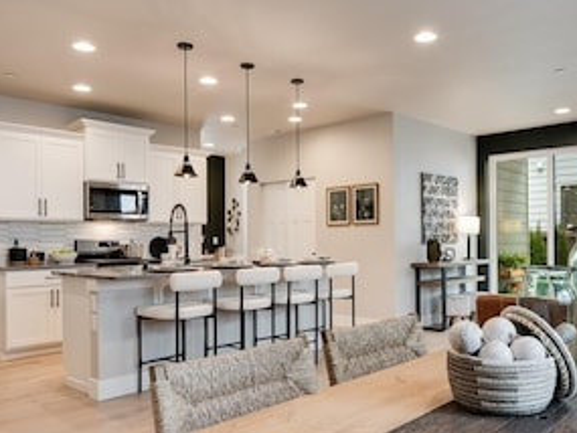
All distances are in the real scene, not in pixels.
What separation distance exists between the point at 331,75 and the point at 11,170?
3388 mm

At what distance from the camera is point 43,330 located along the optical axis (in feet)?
18.5

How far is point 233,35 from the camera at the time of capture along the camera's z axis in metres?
4.19

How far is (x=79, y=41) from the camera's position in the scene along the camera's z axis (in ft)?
14.4

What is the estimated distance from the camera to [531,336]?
1.29 meters

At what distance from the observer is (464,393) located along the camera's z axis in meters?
1.20

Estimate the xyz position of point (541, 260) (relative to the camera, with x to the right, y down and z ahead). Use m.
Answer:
(3.61, 0.63, 7.57)

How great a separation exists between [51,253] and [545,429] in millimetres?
6039

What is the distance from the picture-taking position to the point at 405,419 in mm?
1154

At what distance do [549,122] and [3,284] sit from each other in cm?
679

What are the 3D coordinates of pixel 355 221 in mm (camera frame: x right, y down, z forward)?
(872, 83, 6946)

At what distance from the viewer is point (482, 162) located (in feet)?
26.6

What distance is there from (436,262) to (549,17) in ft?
11.4

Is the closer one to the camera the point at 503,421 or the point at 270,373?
the point at 503,421

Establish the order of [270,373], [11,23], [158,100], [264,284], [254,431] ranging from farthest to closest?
[158,100], [264,284], [11,23], [270,373], [254,431]

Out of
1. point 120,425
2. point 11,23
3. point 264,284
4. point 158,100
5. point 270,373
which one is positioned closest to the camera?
point 270,373

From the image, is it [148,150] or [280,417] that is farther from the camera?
[148,150]

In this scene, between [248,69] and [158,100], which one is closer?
[248,69]

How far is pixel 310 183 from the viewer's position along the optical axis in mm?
7577

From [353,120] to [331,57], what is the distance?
8.02ft

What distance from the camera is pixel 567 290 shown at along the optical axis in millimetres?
1407

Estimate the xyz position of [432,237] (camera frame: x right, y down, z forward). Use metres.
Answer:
(1.89, 0.29, 7.04)

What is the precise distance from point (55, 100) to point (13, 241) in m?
1.61
